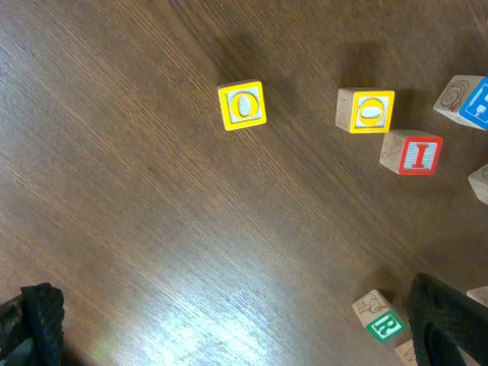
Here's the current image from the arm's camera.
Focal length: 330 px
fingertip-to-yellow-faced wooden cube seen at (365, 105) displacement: right 4.0 inches / up 0.8 inches / forward 6.5 inches
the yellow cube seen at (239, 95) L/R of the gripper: right
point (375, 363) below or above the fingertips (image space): below
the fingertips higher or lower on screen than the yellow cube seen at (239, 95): lower
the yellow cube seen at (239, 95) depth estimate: 9.0 inches
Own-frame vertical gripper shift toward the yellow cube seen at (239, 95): up
